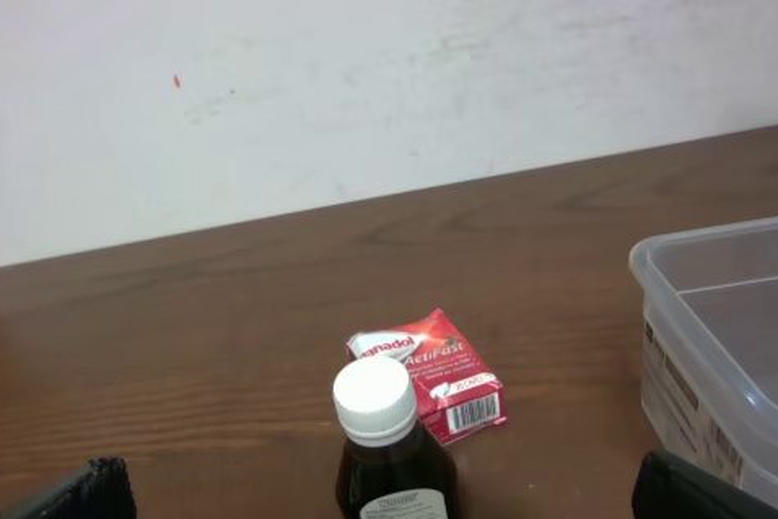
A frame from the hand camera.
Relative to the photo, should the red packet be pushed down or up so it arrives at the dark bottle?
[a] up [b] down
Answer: [b]
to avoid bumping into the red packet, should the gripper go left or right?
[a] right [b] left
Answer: [b]
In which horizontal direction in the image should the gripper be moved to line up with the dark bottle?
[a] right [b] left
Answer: [a]
